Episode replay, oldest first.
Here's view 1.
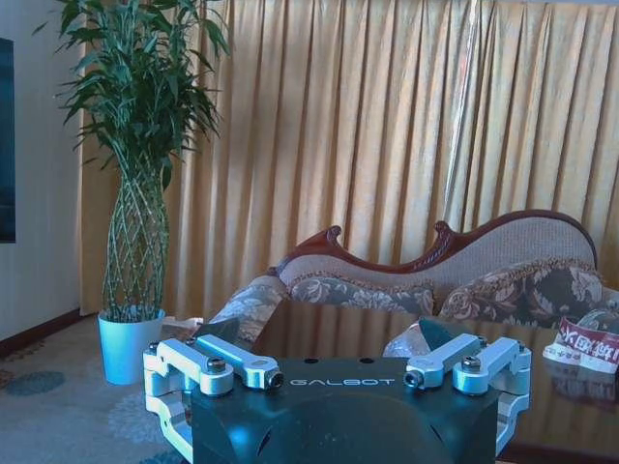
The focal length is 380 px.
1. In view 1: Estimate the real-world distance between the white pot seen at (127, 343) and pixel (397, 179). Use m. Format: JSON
{"answer_m": 1.9}
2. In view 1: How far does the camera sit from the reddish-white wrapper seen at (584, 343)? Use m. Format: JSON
{"answer_m": 0.7}
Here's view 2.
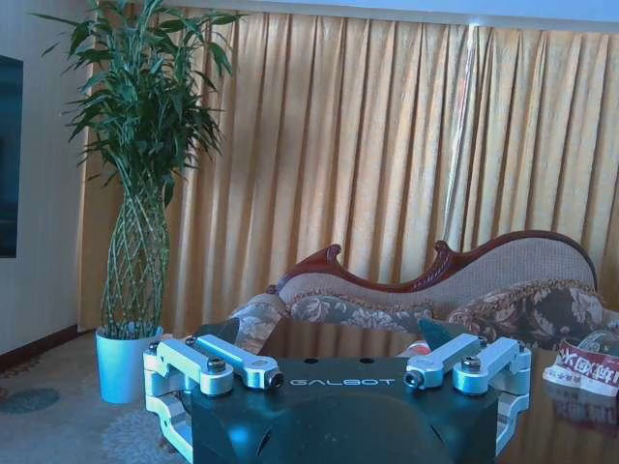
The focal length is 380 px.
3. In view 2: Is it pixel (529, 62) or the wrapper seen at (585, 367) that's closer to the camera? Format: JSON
{"answer": "wrapper seen at (585, 367)"}
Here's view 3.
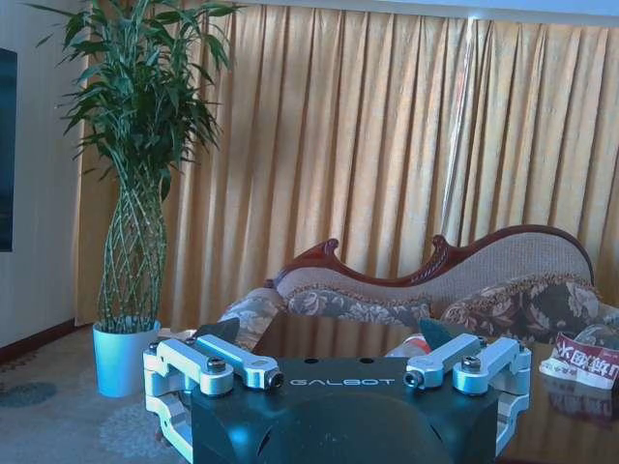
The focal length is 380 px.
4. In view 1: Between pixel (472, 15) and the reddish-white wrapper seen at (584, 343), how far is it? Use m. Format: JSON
{"answer_m": 2.4}
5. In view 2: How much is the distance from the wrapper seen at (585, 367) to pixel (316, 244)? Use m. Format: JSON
{"answer_m": 2.0}
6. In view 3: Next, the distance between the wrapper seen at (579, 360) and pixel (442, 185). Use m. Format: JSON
{"answer_m": 2.0}
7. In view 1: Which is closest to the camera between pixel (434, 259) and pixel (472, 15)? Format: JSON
{"answer": "pixel (434, 259)"}
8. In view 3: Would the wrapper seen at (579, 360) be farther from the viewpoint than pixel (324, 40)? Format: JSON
{"answer": false}
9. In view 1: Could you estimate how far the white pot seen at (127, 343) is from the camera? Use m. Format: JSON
{"answer_m": 1.9}
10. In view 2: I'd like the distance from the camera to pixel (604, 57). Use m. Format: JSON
{"answer_m": 2.4}
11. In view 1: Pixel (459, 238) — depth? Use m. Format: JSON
{"answer_m": 2.0}
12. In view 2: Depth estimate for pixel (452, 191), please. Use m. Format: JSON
{"answer_m": 2.5}
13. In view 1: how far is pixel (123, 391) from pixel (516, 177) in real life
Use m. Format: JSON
{"answer_m": 2.6}
